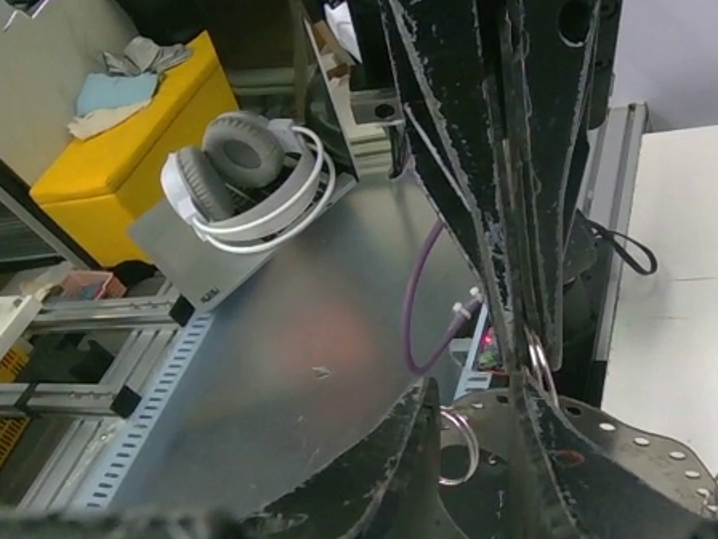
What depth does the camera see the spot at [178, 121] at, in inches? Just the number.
102.4

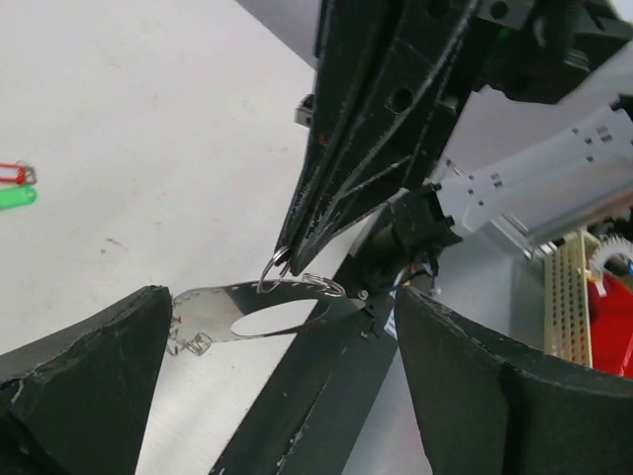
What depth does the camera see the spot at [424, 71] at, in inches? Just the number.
6.8

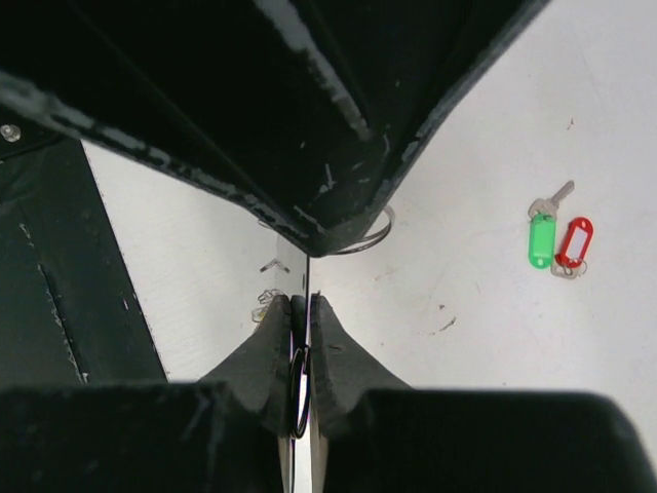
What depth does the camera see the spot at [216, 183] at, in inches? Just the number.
2.7

